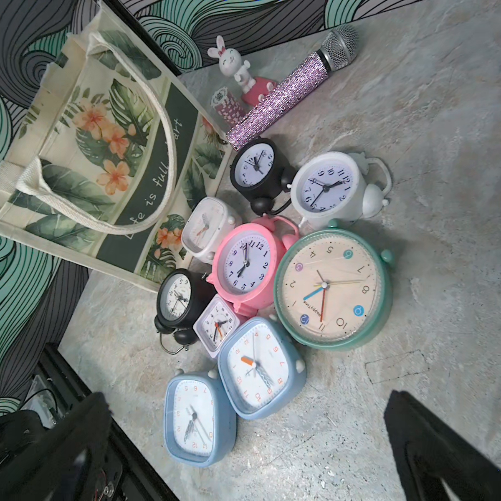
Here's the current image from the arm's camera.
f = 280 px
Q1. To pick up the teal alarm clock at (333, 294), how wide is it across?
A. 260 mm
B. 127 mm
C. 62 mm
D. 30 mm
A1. B.

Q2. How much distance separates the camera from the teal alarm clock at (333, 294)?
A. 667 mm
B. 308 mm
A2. B.

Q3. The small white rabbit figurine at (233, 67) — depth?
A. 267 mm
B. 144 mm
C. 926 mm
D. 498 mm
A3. D.

